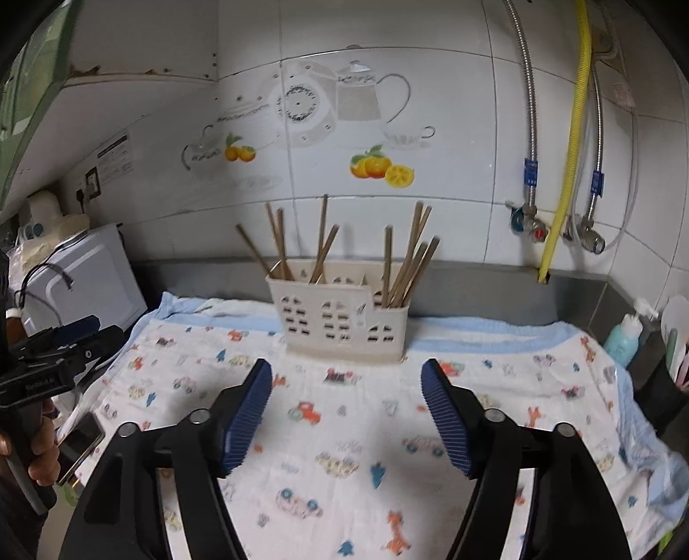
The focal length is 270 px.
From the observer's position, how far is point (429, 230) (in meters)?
0.43

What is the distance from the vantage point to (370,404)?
0.33 meters

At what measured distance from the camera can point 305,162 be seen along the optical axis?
1.335 ft

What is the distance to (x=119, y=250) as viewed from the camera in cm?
46.0

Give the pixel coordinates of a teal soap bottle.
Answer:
(624,334)

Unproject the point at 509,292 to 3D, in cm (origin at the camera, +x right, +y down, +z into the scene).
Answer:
(29.8, 2.0, 42.3)

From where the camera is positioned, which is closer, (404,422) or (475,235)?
(404,422)

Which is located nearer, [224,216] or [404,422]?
[404,422]

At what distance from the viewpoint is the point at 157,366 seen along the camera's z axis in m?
0.40

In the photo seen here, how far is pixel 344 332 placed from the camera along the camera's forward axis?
0.38 m

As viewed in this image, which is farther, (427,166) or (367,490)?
(427,166)

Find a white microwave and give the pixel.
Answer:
(87, 277)

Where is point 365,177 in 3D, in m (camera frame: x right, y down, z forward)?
(0.033, -0.162, 0.404)

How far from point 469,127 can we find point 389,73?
0.14 m

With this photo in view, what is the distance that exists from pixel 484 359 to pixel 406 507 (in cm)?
26.5

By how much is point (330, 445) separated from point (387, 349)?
0.16m

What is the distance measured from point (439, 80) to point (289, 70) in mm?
230

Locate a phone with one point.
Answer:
(80, 444)

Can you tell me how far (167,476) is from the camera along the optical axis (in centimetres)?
22.2

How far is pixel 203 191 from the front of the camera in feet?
1.51
